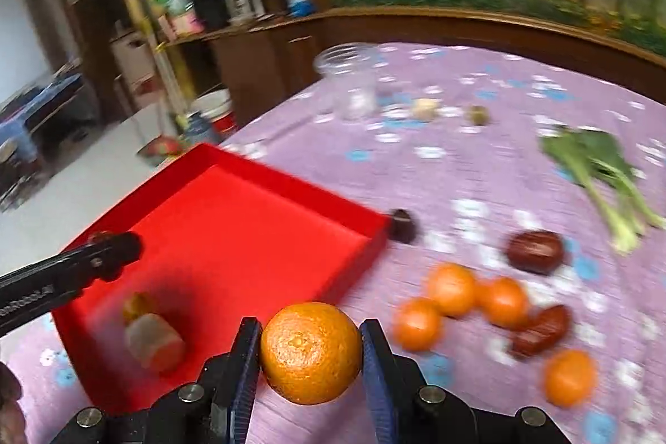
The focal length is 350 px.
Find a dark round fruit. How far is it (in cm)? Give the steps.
Position in the image: (401, 231)
Edge pixels: (402, 243), (404, 209)
Span in pixels = sqrt((404 - 402)^2 + (243 - 209)^2) = 34 px
Physical span: about 2.6 cm
Depth = focal length * physical span / span in pixels = 350 * 2.6 / 34 = 26.8 cm
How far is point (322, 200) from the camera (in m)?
0.278
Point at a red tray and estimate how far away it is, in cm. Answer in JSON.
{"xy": [242, 238], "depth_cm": 29.2}
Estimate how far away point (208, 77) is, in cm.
198.3
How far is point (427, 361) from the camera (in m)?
0.189
